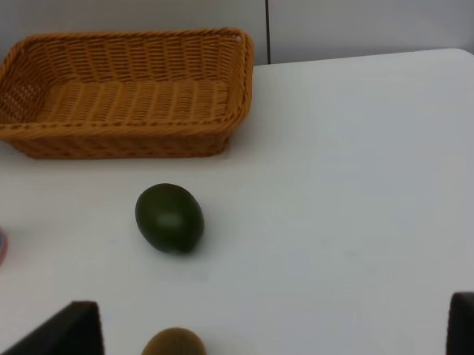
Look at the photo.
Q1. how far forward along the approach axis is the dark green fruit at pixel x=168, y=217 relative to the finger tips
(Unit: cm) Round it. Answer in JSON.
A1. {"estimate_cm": 29}

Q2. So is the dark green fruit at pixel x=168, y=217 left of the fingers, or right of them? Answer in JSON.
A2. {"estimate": "left"}

